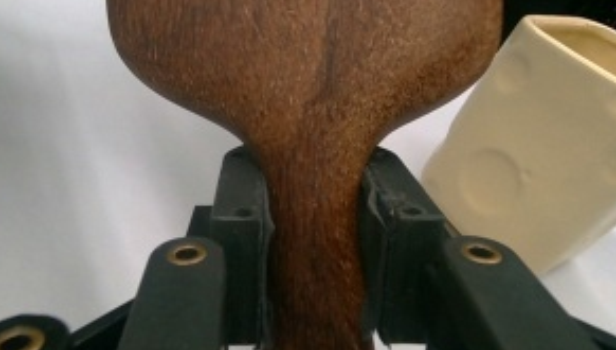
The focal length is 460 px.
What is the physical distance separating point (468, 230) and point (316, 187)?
18.2cm

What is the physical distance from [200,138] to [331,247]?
0.579ft

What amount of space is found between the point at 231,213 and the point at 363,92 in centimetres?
3.3

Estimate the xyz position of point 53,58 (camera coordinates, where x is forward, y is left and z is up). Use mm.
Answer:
(254, 149, 68)

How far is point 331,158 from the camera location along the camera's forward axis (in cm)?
8.5

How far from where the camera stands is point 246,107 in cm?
8.5

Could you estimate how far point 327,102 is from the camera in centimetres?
8.5

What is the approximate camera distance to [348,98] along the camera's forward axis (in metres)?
0.09

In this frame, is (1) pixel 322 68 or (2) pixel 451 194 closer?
(1) pixel 322 68

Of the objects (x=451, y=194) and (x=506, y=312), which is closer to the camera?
(x=506, y=312)

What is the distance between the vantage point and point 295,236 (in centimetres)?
8.4

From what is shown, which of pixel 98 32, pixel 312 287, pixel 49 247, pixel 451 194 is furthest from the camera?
pixel 98 32

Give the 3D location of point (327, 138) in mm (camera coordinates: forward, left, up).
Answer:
(85, -3, 7)

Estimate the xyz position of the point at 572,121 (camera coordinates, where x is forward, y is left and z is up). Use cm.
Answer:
(19.7, -10.8, 2.2)

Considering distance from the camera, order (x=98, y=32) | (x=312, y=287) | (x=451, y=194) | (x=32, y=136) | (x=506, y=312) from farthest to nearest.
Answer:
1. (x=98, y=32)
2. (x=451, y=194)
3. (x=32, y=136)
4. (x=312, y=287)
5. (x=506, y=312)

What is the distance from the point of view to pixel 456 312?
0.06 meters

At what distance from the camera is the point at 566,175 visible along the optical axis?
0.20 m

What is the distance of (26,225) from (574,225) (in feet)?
0.77

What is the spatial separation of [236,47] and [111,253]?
5.06 inches

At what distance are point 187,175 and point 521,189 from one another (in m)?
0.16

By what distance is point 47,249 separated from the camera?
0.17 m

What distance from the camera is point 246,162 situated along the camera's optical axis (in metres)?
0.09

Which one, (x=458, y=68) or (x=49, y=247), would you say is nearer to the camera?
(x=458, y=68)
